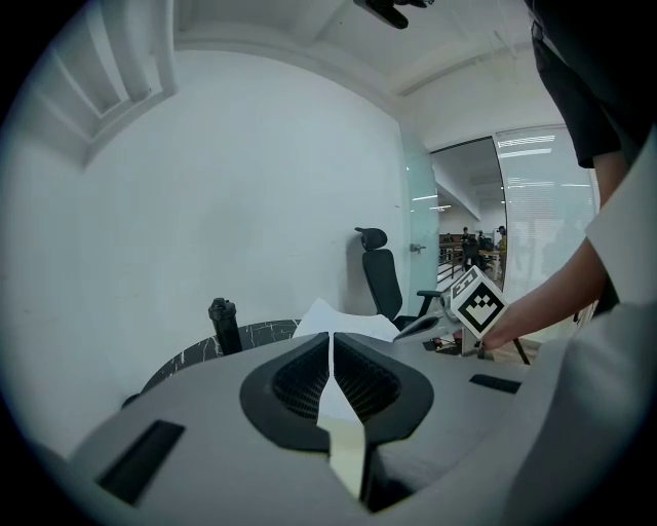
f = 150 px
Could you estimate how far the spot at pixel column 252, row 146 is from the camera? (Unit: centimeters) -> 70.3
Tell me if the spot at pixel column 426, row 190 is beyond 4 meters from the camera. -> No
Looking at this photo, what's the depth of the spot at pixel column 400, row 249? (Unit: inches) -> 58.5
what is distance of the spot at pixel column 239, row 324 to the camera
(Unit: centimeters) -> 75.0
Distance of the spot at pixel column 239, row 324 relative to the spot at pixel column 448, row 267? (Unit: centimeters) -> 461.5
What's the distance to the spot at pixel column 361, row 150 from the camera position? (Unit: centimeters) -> 114.3
